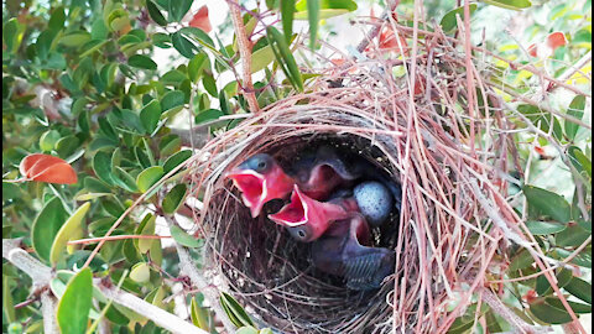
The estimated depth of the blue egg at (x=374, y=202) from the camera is 44.9 cm.
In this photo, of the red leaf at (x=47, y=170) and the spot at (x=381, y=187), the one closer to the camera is the red leaf at (x=47, y=170).
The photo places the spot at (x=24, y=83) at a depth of 49.1 cm.
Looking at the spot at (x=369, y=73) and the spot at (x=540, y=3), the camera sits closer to the spot at (x=369, y=73).
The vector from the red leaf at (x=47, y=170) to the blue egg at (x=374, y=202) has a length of 16.1 cm.
